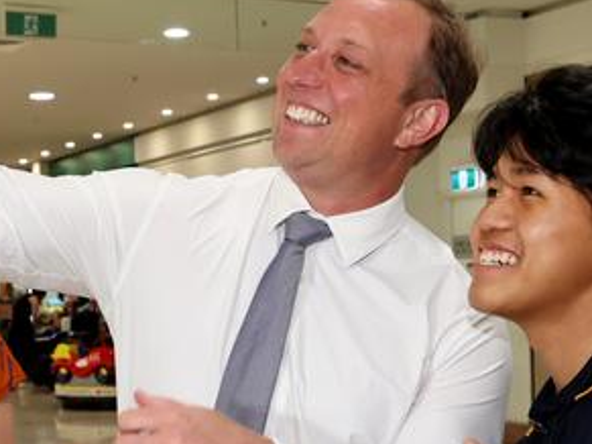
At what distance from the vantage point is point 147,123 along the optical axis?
47.5ft

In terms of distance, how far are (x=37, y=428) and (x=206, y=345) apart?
932 centimetres

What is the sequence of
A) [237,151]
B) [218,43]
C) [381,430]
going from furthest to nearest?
[237,151] > [218,43] > [381,430]

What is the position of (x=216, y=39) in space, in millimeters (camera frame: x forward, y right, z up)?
(8690, -607, 1389)

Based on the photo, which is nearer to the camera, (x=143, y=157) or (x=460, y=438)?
(x=460, y=438)

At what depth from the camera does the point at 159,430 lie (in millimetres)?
1194

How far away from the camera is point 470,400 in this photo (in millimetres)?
1630

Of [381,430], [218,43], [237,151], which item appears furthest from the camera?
[237,151]

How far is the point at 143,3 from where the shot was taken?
8.35 meters

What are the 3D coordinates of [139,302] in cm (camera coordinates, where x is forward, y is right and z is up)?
(165, -23, -12)

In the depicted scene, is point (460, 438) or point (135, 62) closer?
point (460, 438)

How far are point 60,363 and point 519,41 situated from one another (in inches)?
233

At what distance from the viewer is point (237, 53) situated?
9037 mm

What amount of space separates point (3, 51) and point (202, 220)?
8340mm

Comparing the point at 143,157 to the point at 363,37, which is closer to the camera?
the point at 363,37

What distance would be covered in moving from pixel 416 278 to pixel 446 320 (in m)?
0.08

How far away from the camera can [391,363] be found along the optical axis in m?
1.62

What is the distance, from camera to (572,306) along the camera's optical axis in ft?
5.13

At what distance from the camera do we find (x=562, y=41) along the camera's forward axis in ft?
31.1

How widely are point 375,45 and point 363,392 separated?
0.54m

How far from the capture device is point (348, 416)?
157 centimetres

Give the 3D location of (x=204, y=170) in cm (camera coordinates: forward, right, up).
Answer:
(1367, -110, 62)

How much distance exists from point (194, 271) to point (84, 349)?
1151 cm
